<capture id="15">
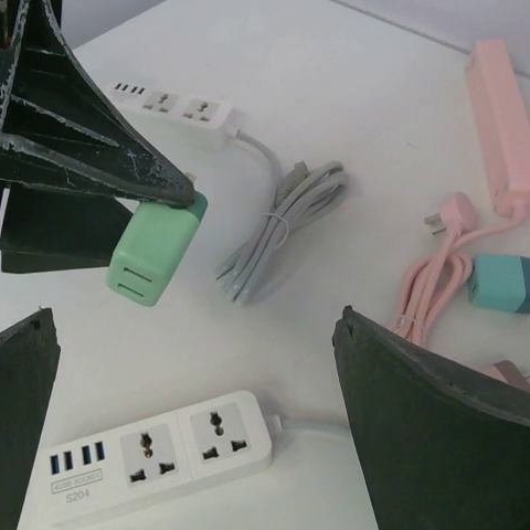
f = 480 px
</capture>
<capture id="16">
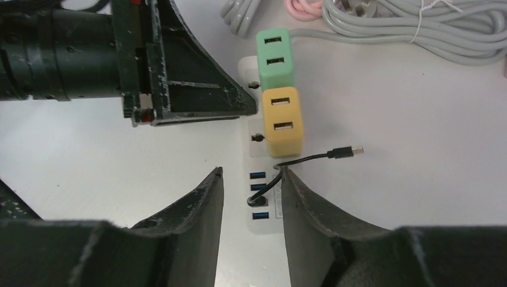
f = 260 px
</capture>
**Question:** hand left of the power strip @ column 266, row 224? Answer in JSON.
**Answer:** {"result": true}

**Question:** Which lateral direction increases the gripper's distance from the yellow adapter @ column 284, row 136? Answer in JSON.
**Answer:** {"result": "left"}

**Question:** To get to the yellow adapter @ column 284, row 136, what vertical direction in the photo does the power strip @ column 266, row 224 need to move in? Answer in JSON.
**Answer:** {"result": "up"}

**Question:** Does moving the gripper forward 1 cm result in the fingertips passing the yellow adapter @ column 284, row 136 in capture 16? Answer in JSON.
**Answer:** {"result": false}

